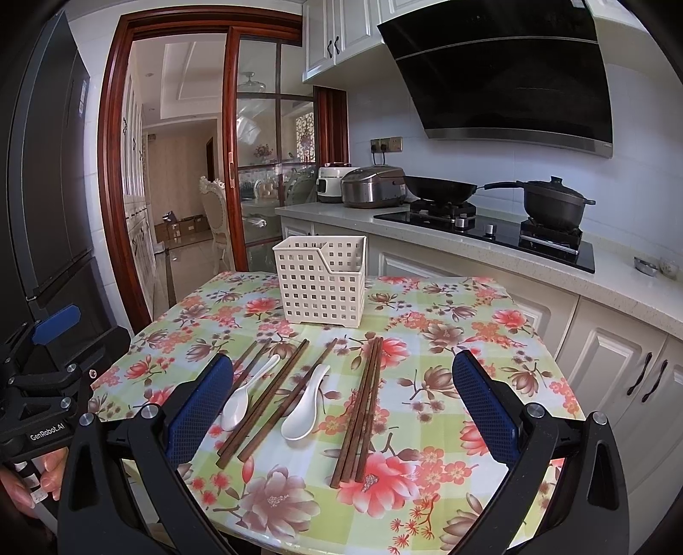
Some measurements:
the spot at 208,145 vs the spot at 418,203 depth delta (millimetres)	3837
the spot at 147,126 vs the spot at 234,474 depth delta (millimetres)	2966
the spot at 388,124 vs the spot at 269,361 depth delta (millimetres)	1007
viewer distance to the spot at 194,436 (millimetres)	69
